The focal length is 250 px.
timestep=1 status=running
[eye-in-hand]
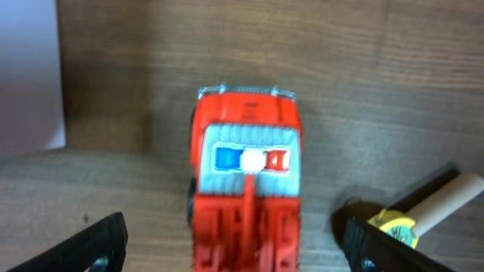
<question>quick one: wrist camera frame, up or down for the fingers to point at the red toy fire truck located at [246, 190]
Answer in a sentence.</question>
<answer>To point straight at the red toy fire truck located at [246, 190], the robot's hand shifts in its camera picture up.</answer>
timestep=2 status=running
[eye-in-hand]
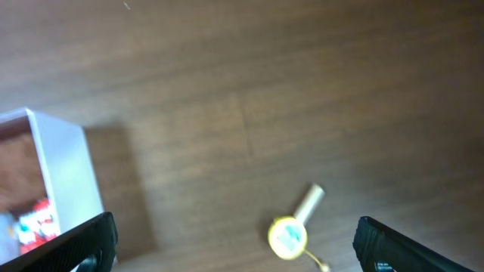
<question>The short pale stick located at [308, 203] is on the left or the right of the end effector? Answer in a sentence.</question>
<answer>Relative to the gripper, the short pale stick located at [308, 203] is on the right.</answer>
